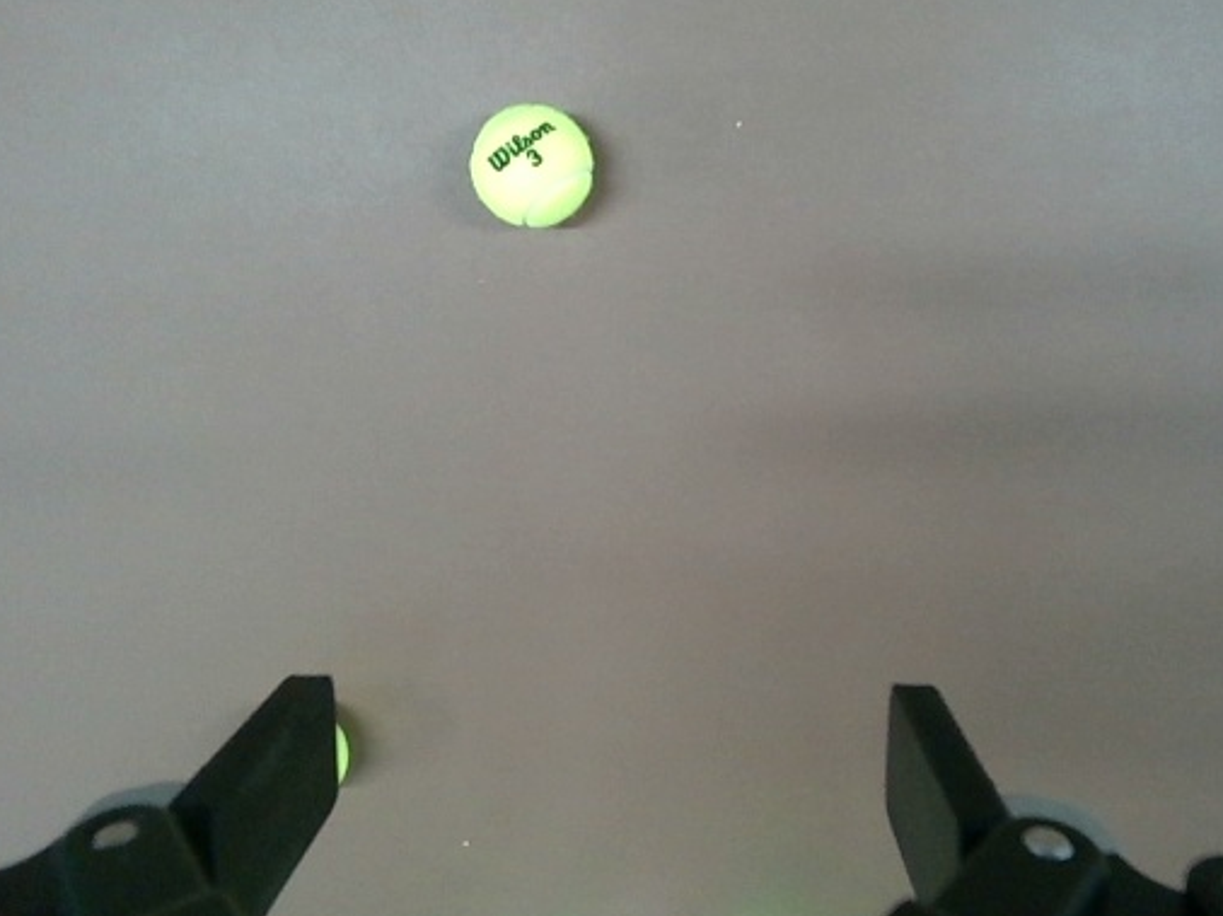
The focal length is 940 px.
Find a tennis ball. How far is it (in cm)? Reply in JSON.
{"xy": [532, 160], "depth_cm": 50.5}
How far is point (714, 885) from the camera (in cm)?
66.9
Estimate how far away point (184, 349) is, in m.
0.591
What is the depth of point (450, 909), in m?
0.675
